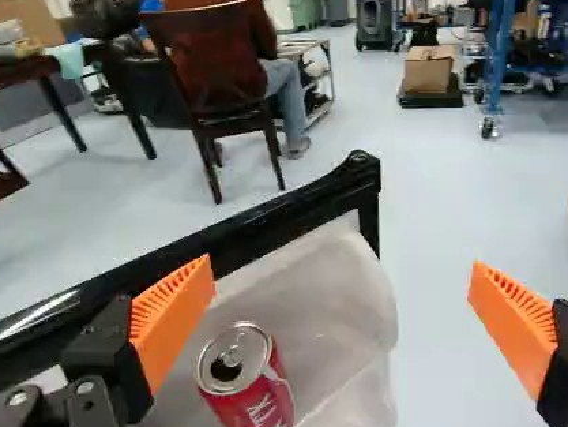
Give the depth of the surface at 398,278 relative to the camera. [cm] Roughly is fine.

Maybe 118 centimeters.

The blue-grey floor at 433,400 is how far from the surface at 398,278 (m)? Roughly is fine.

Around 0.42 meters.

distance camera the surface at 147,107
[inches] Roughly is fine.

Roughly 111 inches from the viewpoint.

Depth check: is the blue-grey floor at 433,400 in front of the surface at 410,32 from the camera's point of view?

Yep

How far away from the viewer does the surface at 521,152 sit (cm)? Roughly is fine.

Estimated at 168 centimeters.

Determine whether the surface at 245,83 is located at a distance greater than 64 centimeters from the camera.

Yep

